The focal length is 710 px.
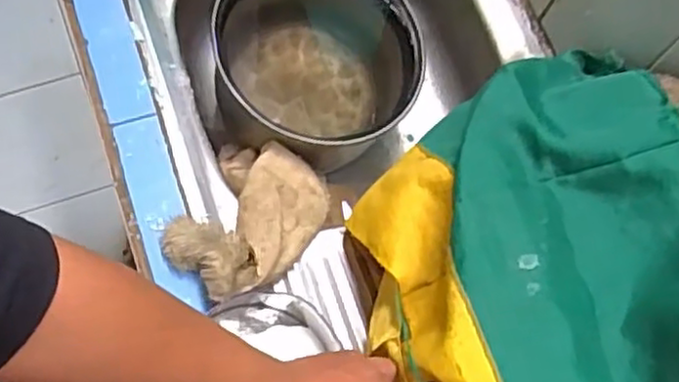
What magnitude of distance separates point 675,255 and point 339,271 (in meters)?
0.292

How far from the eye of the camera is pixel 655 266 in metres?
0.613

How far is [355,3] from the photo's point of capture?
0.886m

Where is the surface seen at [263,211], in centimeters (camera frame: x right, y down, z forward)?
(-8.1, 2.3, 72.2)

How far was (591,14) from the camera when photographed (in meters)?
0.797

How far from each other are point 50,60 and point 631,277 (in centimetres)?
147.7

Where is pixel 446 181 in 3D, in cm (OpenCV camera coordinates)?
(9.3, -0.5, 66.9)

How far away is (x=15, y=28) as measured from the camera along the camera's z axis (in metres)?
1.710

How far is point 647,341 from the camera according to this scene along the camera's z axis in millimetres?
599

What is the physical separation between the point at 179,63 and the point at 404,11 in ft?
0.877

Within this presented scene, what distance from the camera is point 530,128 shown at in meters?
0.648

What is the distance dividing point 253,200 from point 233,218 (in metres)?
0.045

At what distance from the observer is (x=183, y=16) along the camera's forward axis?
0.888 m

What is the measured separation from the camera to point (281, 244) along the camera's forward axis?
719mm

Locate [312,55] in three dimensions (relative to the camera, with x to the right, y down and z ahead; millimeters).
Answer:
(-40, -165, 923)

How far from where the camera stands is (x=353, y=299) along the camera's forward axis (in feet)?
2.354
